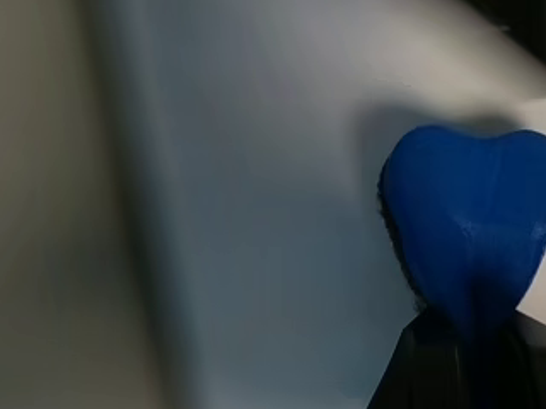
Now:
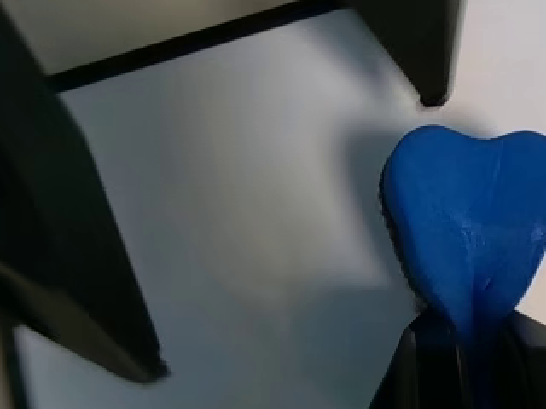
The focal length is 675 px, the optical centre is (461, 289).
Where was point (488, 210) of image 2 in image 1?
moved
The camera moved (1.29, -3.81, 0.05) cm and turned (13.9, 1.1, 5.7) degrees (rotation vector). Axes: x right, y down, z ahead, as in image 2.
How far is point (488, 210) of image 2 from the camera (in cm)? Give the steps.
In image 1: it moved, so can't triangulate
Depth by eye ≈ 12.9 cm
